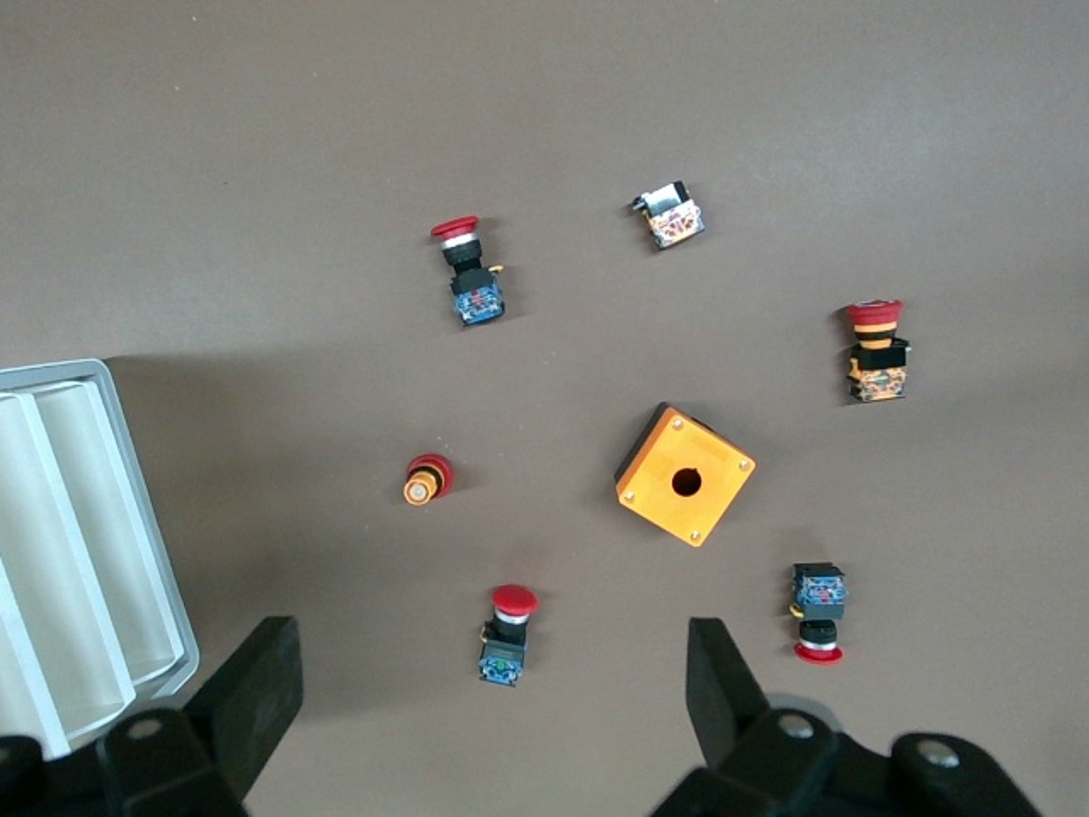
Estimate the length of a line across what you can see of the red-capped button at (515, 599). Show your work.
Actual span ≈ 3.7 cm
Endpoints: (492, 599), (536, 599)
Span in the image = 536 - 492 = 44 px
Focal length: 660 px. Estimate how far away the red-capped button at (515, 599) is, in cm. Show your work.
Depth = focal length · actual span / span in the image = 660 · 3.7 / 44 = 55.5 cm
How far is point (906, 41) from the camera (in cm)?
47.6
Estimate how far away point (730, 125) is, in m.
0.490
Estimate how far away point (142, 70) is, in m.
0.497
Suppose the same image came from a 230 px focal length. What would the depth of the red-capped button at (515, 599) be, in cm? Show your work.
Depth = focal length · actual span / span in the image = 230 · 3.7 / 44 = 19.3 cm
